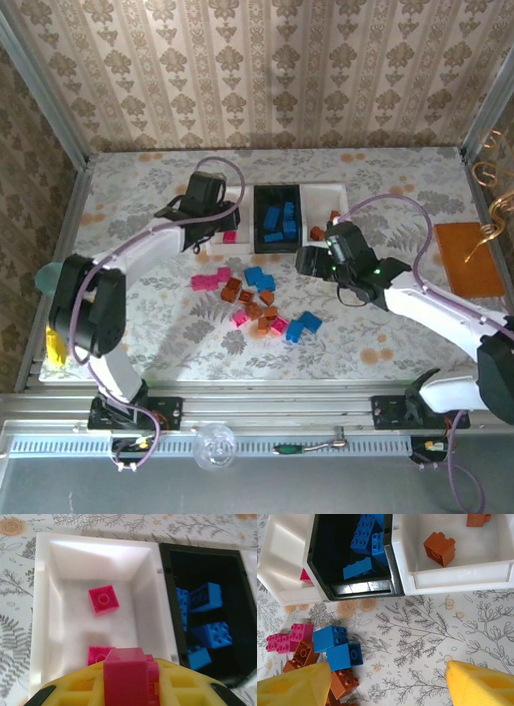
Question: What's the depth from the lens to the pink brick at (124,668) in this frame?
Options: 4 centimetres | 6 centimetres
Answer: 6 centimetres

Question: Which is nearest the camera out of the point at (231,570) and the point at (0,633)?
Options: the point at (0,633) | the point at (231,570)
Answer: the point at (0,633)

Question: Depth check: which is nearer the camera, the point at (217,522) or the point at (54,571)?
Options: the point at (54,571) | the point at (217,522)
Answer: the point at (54,571)

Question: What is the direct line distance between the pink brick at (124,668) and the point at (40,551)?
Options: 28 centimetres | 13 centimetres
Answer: 13 centimetres

